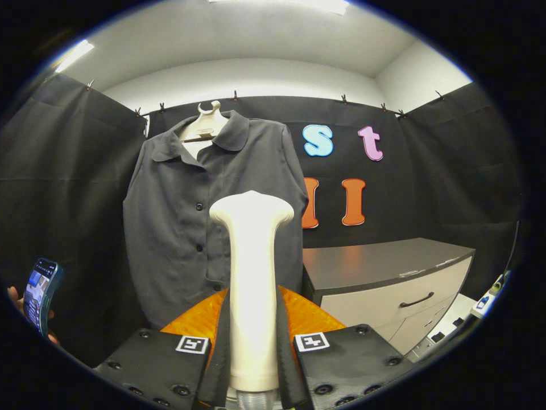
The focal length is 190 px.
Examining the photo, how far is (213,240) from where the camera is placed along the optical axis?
38.7 cm

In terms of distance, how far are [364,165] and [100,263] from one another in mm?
1791

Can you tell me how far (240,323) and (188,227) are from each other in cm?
35.2

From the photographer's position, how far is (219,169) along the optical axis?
1.369 ft

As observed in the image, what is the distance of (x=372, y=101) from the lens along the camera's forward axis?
58.19 inches

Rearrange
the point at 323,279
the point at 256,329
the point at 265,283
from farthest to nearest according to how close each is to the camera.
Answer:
the point at 323,279, the point at 265,283, the point at 256,329

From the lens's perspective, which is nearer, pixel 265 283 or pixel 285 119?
pixel 265 283

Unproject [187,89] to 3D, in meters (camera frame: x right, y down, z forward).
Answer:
(-0.771, -1.290, 1.312)

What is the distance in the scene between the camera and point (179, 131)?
0.441 m

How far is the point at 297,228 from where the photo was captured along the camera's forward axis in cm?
37.6

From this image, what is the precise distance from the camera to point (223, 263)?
377mm

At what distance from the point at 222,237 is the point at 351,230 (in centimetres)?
98.0

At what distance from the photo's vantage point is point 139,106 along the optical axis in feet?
4.127

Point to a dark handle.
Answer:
(416, 300)

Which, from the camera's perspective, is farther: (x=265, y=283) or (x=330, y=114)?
(x=330, y=114)

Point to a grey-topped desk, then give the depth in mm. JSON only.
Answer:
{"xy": [373, 265], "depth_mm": 399}

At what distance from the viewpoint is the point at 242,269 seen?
0.388 ft

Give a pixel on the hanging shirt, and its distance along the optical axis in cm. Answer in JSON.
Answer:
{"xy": [180, 228], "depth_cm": 39.2}

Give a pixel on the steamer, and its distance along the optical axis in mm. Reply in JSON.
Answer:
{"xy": [252, 273], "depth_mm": 115}

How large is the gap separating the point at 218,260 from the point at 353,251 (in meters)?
0.411

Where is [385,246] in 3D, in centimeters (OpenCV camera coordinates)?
(40.4, 16.1, 55.7)
